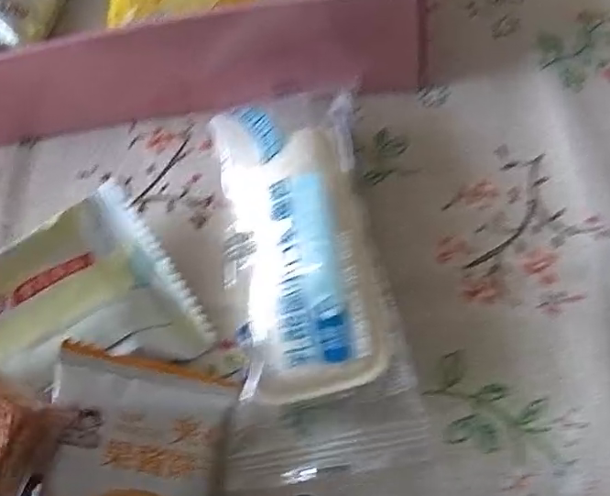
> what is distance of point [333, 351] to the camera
17.0 cm
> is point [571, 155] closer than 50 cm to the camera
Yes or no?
yes
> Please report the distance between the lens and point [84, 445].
15.5 cm
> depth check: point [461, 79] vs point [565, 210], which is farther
point [461, 79]
